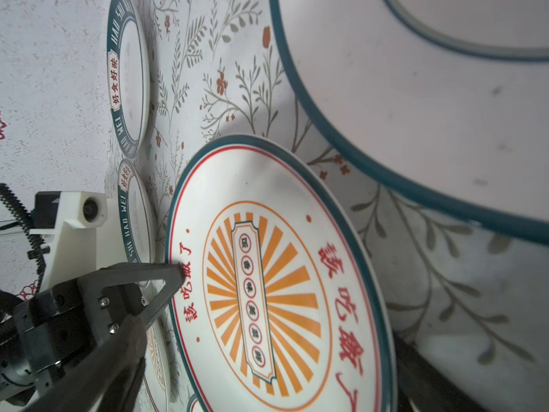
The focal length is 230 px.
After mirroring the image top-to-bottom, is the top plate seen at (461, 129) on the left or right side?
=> right
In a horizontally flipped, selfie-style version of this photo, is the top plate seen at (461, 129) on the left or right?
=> left
